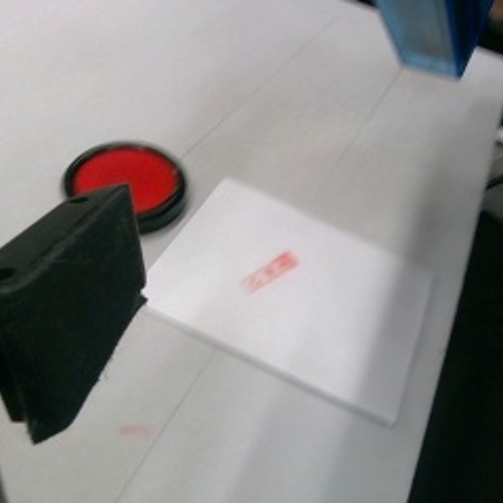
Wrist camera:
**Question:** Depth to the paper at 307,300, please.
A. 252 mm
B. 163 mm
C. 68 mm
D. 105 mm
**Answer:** A. 252 mm

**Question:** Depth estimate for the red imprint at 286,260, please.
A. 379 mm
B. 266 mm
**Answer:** B. 266 mm

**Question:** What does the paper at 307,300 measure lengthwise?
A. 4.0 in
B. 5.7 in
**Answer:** B. 5.7 in

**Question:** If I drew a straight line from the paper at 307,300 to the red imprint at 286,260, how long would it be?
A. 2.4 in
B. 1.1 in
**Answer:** B. 1.1 in

